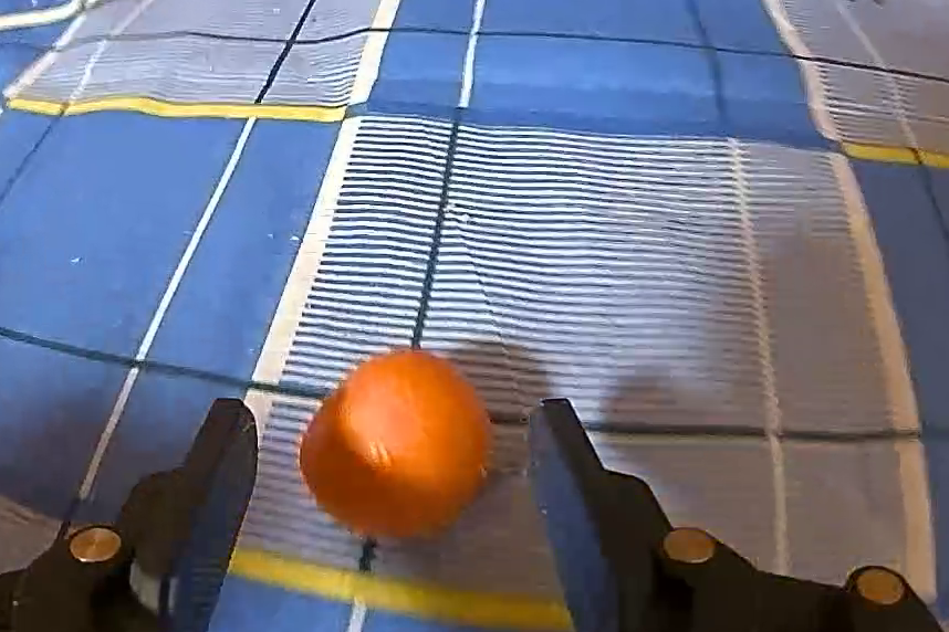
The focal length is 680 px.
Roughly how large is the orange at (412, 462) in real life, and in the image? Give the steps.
Physical size ~ 3.6 cm
Edges: (336, 386), (462, 512)
Size in the image = sqrt((462 - 336)**2 + (512 - 386)**2) = 178 px
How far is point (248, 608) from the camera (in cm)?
13.4
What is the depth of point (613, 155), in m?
0.212
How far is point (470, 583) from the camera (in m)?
0.133
